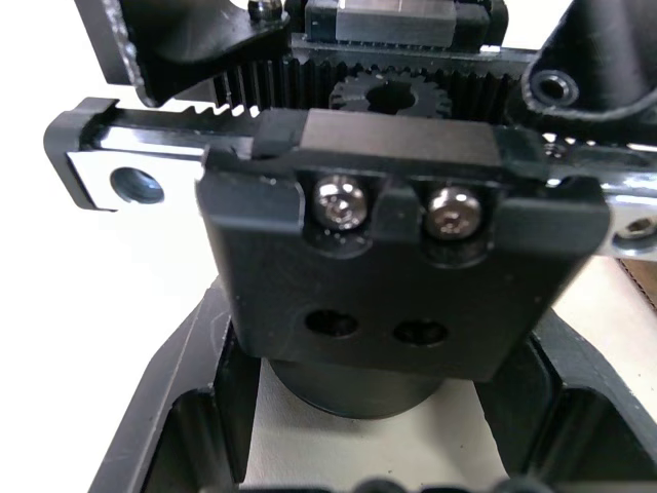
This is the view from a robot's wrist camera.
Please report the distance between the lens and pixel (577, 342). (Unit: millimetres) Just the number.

66

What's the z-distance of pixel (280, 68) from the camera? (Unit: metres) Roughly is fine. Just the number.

0.07

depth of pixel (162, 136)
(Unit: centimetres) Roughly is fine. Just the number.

6

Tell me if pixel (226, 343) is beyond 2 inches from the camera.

yep

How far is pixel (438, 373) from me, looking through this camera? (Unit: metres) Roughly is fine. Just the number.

0.06

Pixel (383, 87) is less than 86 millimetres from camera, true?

yep

